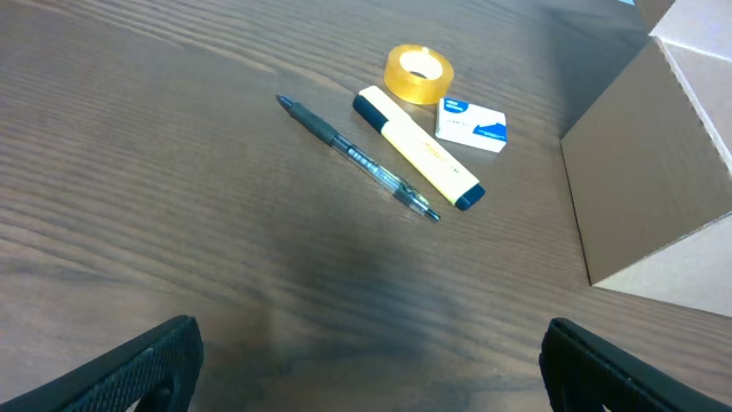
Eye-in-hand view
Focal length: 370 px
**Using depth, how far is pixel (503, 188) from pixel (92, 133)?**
Around 27.5cm

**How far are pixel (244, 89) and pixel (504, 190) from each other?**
Around 20.5cm

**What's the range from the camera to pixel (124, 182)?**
Around 21.3cm

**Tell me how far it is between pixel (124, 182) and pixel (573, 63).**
Around 42.5cm

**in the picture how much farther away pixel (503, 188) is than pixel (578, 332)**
Around 18.8cm

